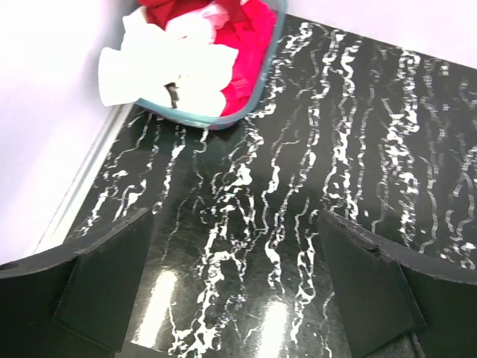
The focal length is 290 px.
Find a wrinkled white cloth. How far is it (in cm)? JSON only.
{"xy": [153, 60], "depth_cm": 43.5}
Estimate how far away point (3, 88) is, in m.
0.319
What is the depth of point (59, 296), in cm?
7.4
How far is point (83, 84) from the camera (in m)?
0.447
